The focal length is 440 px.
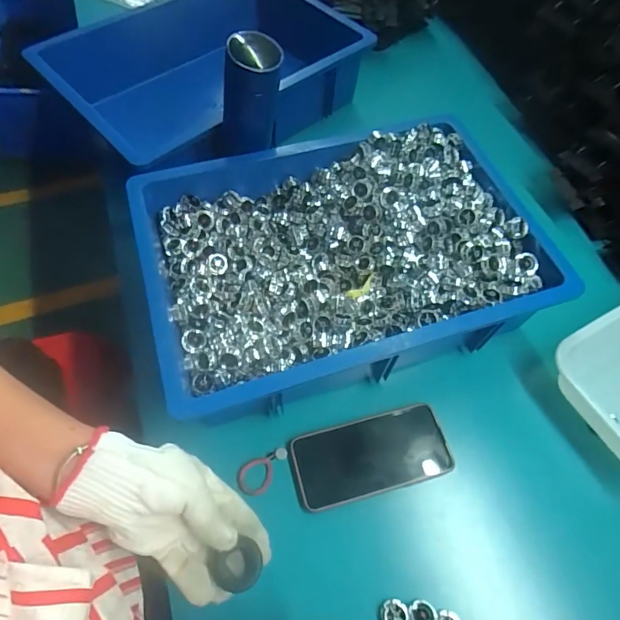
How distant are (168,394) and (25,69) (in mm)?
1986

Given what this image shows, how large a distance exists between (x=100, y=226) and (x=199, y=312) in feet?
4.34

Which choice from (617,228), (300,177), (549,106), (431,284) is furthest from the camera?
(549,106)

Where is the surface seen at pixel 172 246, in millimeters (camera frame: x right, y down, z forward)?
(-173, -80, 553)

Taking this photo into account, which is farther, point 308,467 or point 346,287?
point 346,287

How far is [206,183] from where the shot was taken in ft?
1.87

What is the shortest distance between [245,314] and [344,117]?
56.1 centimetres

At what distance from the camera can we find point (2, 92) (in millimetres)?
1591

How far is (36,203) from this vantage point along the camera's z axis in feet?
5.54

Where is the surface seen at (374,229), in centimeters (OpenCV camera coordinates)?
(8.3, -10.5, 57.2)

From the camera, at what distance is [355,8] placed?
91.3cm

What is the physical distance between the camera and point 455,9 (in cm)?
99.9

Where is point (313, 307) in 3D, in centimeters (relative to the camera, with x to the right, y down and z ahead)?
(0.4, -0.3, 49.2)

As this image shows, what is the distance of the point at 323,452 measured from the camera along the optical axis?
0.48 m

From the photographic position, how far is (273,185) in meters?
0.61

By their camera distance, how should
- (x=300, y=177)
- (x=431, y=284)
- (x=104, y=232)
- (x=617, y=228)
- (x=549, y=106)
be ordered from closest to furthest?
(x=431, y=284), (x=300, y=177), (x=617, y=228), (x=549, y=106), (x=104, y=232)

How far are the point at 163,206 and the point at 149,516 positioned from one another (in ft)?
1.25

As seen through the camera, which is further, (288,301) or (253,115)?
(253,115)

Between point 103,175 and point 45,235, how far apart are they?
14.19 inches

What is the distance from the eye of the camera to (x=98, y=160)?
1.57 m

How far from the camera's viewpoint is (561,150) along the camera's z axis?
0.72 metres

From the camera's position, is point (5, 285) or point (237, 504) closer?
point (237, 504)

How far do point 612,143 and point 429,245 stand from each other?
1.289ft
